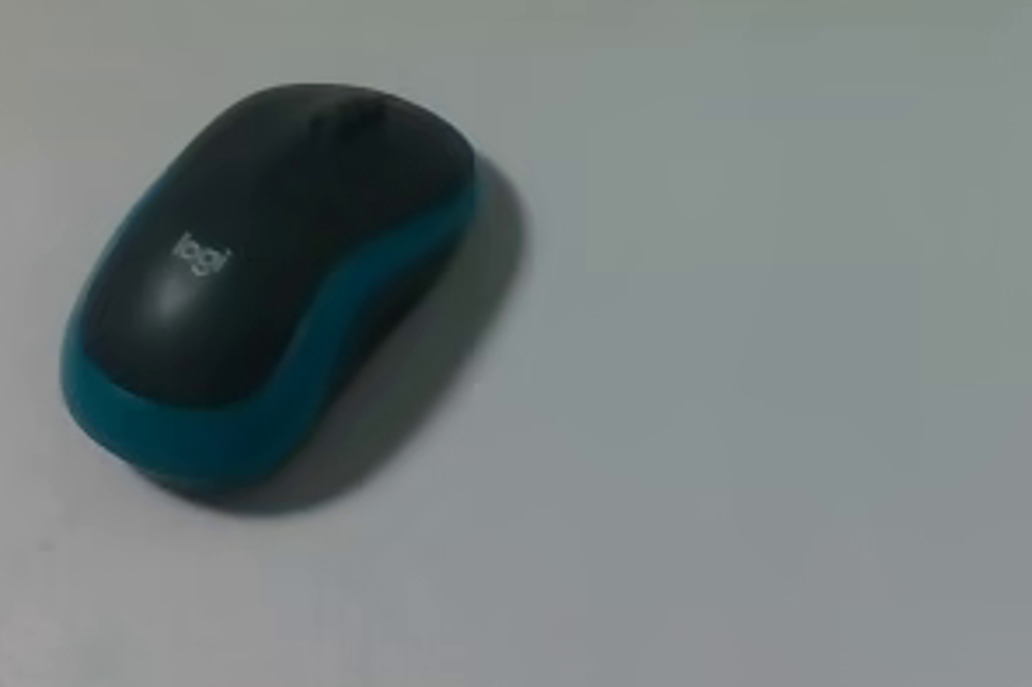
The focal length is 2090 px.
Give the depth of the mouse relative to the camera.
39.9 centimetres from the camera.
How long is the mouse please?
Probably 9.4 centimetres.
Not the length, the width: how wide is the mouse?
Probably around 5.5 centimetres.
